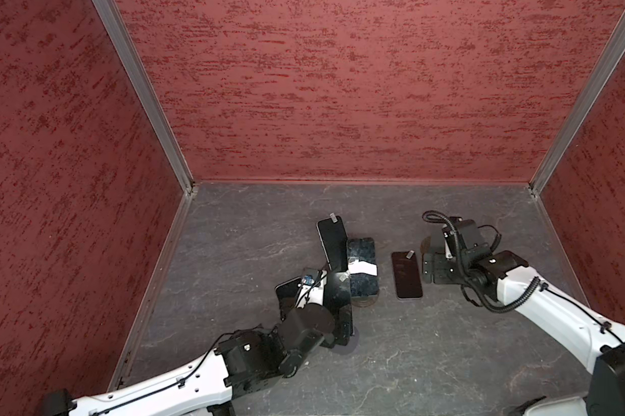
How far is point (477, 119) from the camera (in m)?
1.07
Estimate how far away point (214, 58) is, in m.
0.93
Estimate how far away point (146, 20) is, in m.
0.86
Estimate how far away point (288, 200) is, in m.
1.18
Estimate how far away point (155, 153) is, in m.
1.08
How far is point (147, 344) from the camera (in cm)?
88.7
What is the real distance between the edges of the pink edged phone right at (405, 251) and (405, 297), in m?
0.14
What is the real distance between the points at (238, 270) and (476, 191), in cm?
79.8
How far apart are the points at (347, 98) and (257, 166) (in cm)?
39.9
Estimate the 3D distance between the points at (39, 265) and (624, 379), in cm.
91.9
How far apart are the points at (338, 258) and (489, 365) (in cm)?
45.1
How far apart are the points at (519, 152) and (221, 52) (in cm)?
92.7
